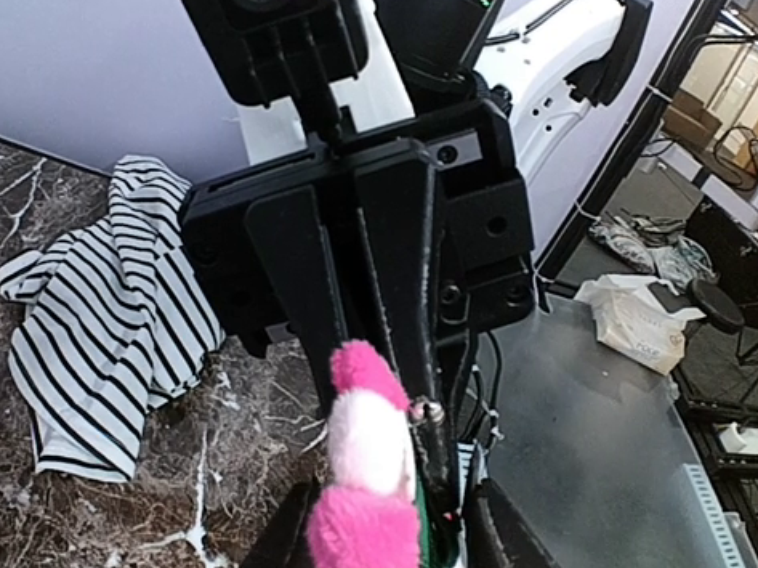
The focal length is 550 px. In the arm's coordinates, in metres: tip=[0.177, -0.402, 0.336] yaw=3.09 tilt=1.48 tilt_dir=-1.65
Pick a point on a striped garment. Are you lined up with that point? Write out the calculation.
Striped garment: at (116, 336)
Going straight down, the gripper lands at: (385, 508)
Offset right in the picture ≈ -0.143 m
Offset up in the picture ≈ 0.273 m
Picture right, in the arm's axes = (cos(yaw), sin(yaw)) = (cos(3.09), sin(3.09)) = (-0.999, 0.052)
Picture up, in the arm's axes = (-sin(yaw), cos(yaw)) = (-0.052, -0.999)
Move = offset right · picture right + offset up · picture up = -0.143 · (-0.999, 0.052) + 0.273 · (-0.052, -0.999) = (0.129, -0.280) m
Goal = tip + move = (0.177, -0.402) + (0.129, -0.280) = (0.306, -0.682) m
Distance to move = √(0.129² + (-0.280)²) = 0.308 m
Lined up (within 0.02 m)? 0.308 ≥ 0.02, so no
